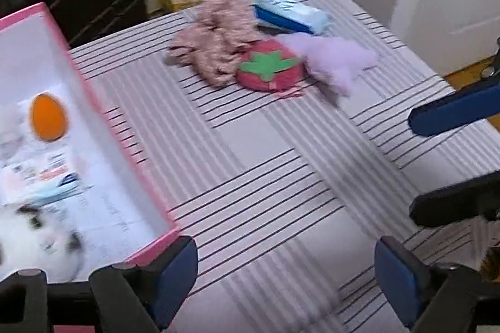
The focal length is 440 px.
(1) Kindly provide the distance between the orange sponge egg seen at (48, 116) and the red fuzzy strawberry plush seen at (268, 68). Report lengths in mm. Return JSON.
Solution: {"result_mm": 227}
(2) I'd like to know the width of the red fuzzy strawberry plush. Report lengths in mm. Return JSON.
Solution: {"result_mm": 64}
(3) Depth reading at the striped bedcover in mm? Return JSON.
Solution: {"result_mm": 392}
